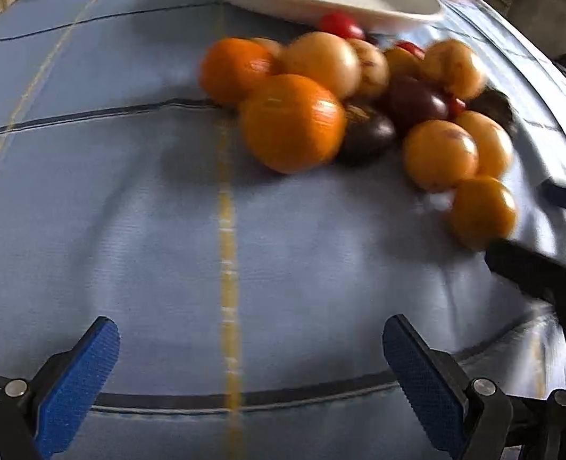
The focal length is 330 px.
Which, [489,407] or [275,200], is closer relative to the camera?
[489,407]

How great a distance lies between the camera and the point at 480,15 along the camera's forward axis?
0.40 meters

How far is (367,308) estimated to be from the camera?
134 millimetres

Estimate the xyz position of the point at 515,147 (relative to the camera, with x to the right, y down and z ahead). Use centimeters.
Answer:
(18.9, -6.4, 20.8)

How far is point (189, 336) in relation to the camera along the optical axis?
0.390 ft

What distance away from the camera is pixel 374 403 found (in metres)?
0.11

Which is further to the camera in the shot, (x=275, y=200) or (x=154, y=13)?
(x=154, y=13)

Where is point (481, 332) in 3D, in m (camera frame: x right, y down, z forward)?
(0.097, 0.049, 0.132)

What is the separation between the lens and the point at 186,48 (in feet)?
0.71

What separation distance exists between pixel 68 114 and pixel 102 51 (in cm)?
8.2

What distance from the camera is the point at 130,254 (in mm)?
132

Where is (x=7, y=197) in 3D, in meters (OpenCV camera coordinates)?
(-0.155, -0.018, 0.136)

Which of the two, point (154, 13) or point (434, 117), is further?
point (154, 13)

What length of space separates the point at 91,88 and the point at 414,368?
0.807 ft

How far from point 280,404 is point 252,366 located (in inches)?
0.72

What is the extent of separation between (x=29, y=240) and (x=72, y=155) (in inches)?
2.24

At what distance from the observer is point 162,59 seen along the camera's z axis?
0.21 metres

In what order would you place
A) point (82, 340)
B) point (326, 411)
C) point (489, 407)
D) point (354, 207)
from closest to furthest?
point (489, 407), point (82, 340), point (326, 411), point (354, 207)

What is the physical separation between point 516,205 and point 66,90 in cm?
32.4

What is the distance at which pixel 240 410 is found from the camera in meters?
0.11

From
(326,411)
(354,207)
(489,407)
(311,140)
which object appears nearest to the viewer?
(489,407)

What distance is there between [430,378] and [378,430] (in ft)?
0.15

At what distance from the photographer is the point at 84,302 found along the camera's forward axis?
4.65 inches
